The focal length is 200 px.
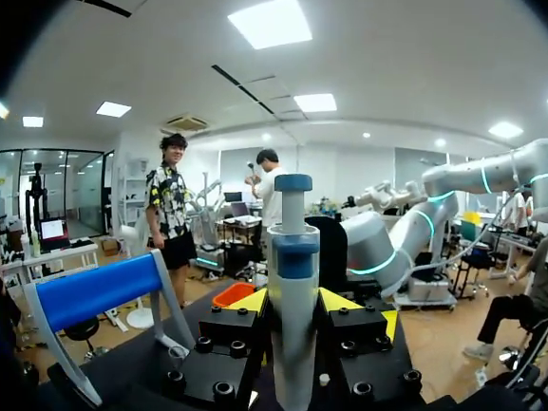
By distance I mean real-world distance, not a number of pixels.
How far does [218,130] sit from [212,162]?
1.95 m

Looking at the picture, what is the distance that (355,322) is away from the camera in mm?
66

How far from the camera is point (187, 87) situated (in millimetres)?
2323

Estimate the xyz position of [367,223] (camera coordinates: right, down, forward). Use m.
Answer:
(0.167, 0.032, 0.336)

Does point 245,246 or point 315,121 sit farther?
point 315,121

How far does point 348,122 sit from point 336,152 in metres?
1.57

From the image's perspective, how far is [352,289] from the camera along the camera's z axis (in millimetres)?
189

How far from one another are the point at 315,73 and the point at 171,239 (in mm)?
2350

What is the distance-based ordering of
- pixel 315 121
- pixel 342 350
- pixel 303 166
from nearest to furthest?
pixel 342 350
pixel 315 121
pixel 303 166

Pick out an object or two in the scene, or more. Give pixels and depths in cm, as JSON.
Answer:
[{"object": "pipette", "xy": [293, 318], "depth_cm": 8.4}]

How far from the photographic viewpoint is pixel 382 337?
0.06m

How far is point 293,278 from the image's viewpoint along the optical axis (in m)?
0.08

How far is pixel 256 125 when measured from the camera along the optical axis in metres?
4.08

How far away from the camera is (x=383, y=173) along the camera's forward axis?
459.0cm

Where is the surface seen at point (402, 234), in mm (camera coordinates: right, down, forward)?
(271, 61, 364)

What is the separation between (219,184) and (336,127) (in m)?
2.56

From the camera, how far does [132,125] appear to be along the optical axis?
3360mm

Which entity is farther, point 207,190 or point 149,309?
point 207,190
